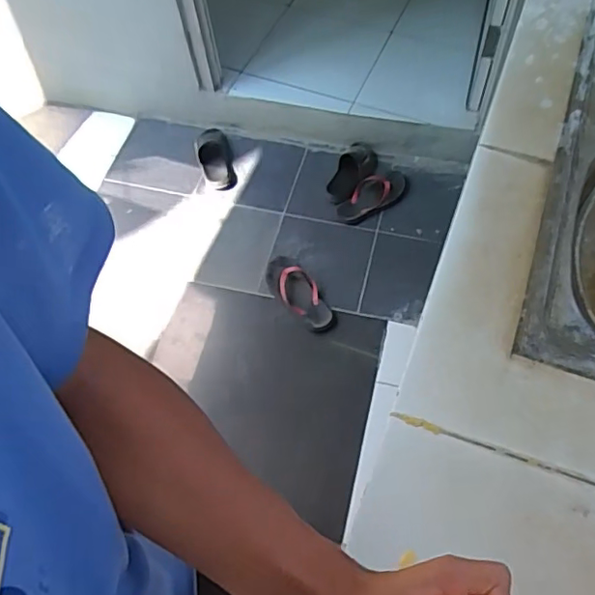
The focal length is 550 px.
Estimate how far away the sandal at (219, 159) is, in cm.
180.5
